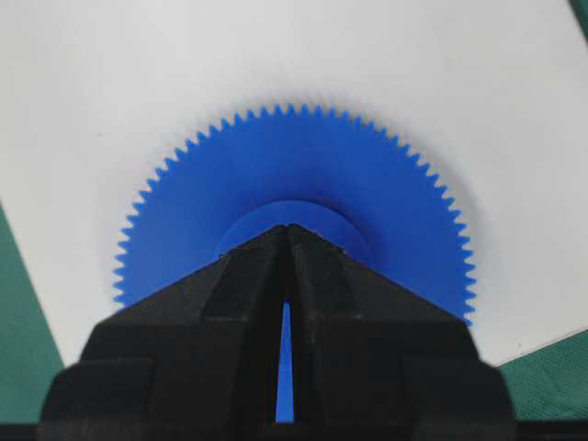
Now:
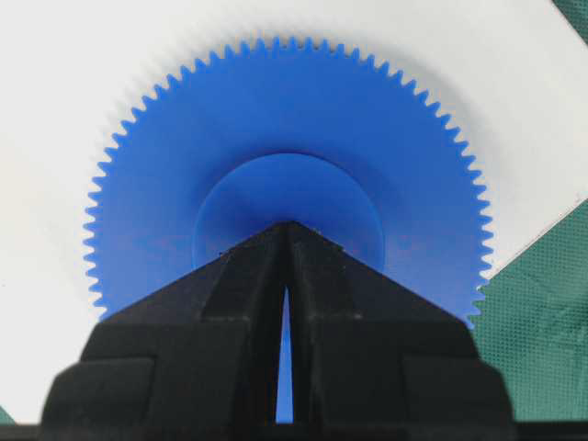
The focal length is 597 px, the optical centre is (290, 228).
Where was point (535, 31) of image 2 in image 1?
out of view
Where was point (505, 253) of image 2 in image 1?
[530, 344]
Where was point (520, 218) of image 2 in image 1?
[551, 318]
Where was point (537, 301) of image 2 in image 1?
[545, 396]
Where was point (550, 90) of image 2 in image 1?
out of view
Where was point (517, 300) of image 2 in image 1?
[528, 390]
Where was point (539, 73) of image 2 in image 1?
out of view
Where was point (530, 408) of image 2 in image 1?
out of view
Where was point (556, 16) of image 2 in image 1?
out of view
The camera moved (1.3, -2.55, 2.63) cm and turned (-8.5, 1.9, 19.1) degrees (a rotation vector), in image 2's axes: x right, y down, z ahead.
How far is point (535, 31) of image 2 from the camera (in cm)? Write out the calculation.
Same point in image 1: out of view, so can't triangulate
Estimated depth: about 16.6 cm
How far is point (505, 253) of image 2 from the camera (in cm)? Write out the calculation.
Same point in image 1: (530, 344)
Lens distortion: small
Corrected for the turn = (530, 344) rotated by (8.5, -1.9, -19.1) degrees = (516, 175)
Parallax in y = 175 - 253 = -78 px
Pixels from centre = 175 - 228 = -53 px
Depth = (focal length * move down - pixels from centre * move ahead) / parallax = (597 * (-2.55) - (-53) * 2.63) / (-78) = (-1522.35 - (-139.39)) / (-78) = -1382.96 / (-78) = 17.7 cm
